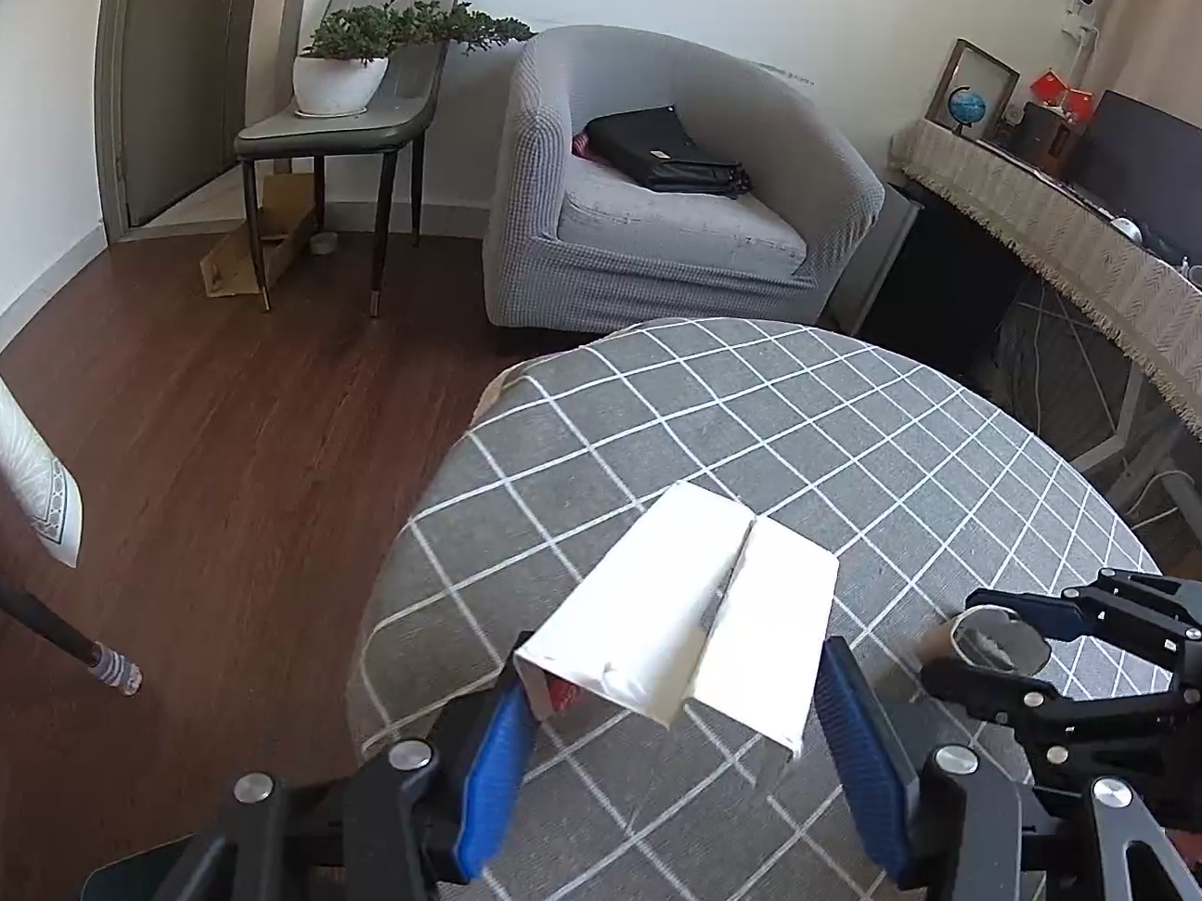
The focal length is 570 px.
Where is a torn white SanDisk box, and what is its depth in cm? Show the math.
Location: (708, 604)
Edges: (572, 592), (823, 642)
Size in pixels = √((823 - 572)² + (642 - 592)²) = 256 px
True size ≈ 5.2 cm
Distance from the camera = focal length · true size / size in pixels = 570 · 5.2 / 256 = 11.6 cm
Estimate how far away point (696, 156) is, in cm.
105.3
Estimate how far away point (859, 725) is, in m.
0.09
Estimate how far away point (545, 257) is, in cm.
89.2
